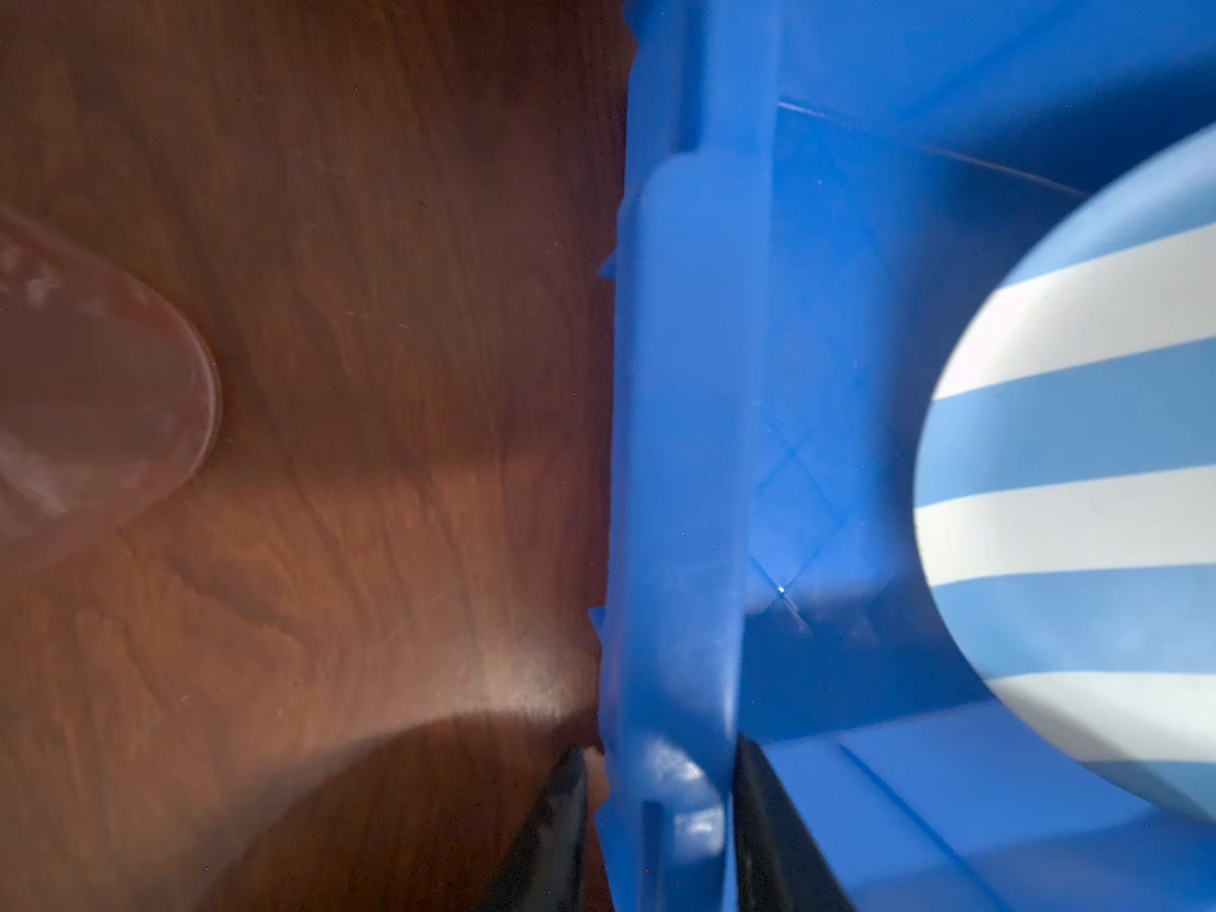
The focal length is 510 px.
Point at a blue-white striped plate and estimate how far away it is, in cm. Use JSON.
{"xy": [1159, 492], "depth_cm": 15.1}
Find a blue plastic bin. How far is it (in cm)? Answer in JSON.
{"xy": [866, 147], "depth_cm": 18.1}
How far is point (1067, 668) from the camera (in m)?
0.173
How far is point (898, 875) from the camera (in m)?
0.144
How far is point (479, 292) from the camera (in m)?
0.152
